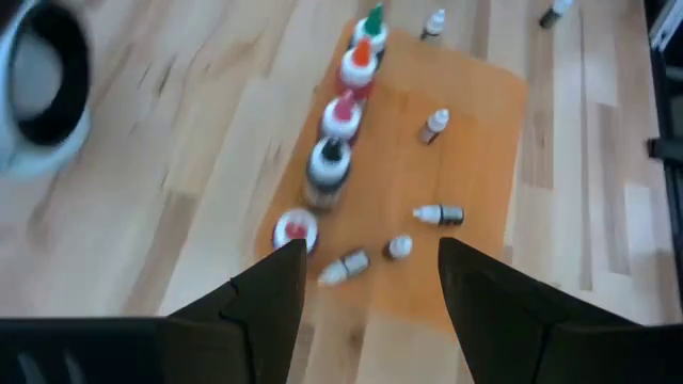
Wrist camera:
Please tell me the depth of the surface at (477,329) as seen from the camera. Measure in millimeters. Close to 80 mm.
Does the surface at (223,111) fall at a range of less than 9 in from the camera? No.
